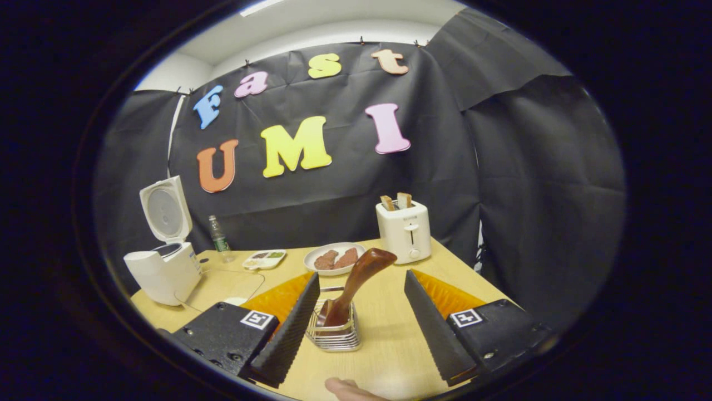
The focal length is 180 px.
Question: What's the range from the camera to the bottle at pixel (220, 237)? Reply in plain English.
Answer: The camera is separated from the bottle at pixel (220, 237) by 56.4 cm.

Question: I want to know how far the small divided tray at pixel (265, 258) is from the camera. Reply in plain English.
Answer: The distance between the camera and the small divided tray at pixel (265, 258) comes out to 59.5 cm.

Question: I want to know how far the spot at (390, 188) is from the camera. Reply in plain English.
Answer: As far as I can tell, the spot at (390, 188) is 82.2 cm from the camera.

